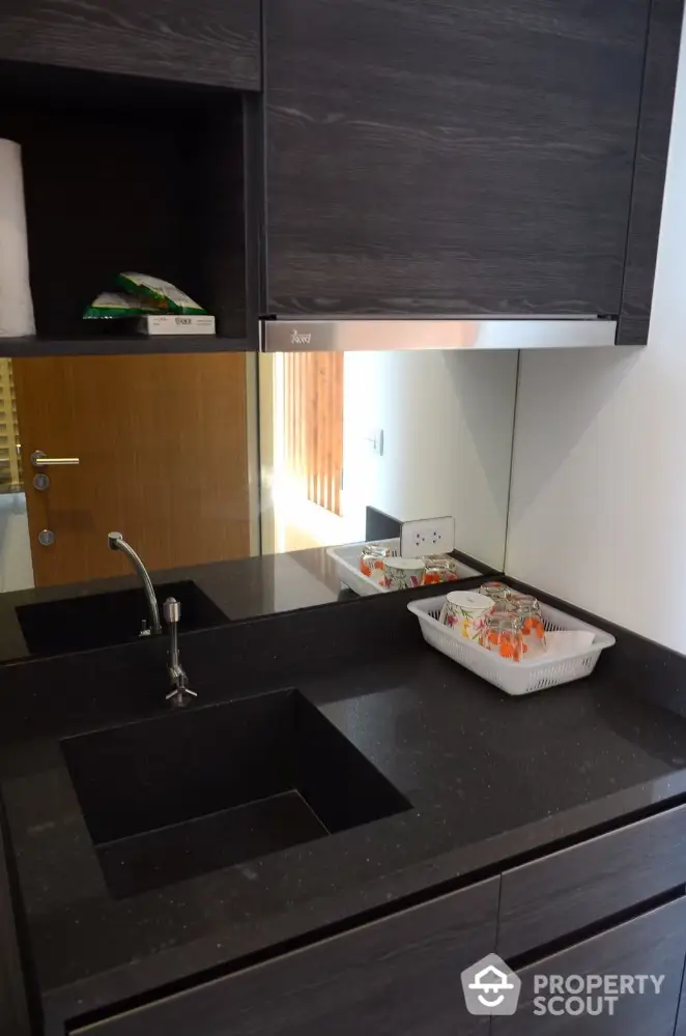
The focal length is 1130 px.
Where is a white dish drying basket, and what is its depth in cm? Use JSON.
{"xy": [507, 667], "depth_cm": 203.9}
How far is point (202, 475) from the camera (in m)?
2.07
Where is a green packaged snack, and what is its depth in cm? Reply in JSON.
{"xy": [159, 293], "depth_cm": 174.4}
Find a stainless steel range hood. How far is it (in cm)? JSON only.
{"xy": [434, 335], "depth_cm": 181.3}
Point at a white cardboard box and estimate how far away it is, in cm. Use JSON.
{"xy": [177, 324], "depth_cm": 171.7}
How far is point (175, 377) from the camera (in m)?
2.00
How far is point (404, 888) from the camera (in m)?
1.61
